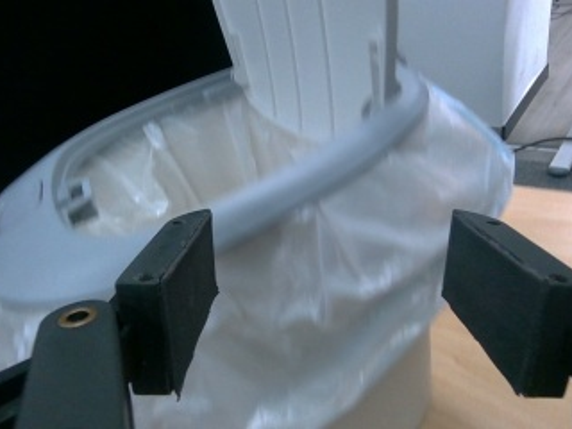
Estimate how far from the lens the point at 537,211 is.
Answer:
The depth is 0.429 meters.
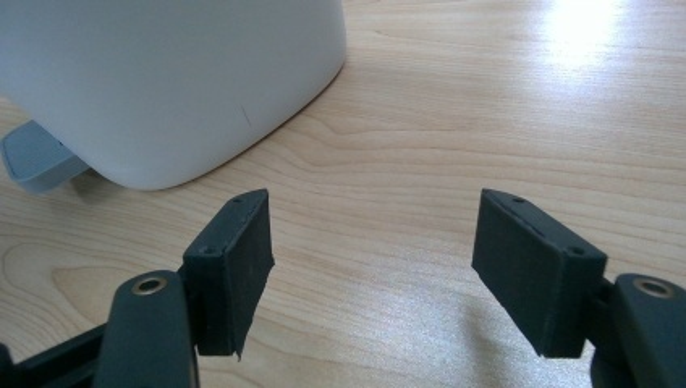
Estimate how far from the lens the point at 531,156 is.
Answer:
The depth is 0.158 meters.
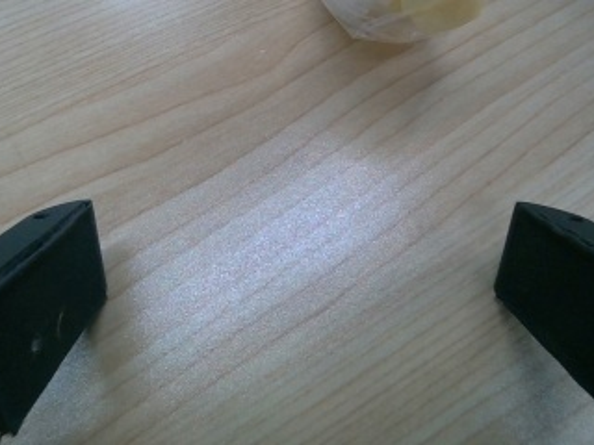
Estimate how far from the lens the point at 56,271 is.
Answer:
The depth is 0.066 meters.
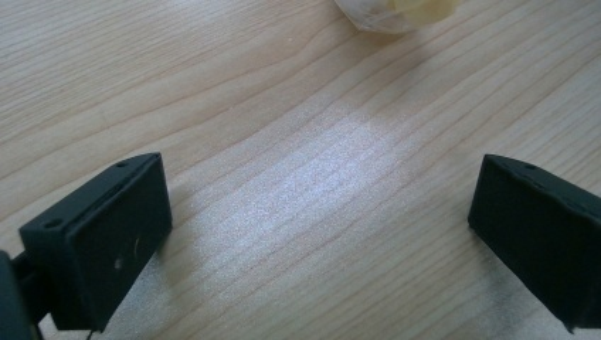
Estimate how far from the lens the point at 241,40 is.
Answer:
The depth is 0.123 meters.
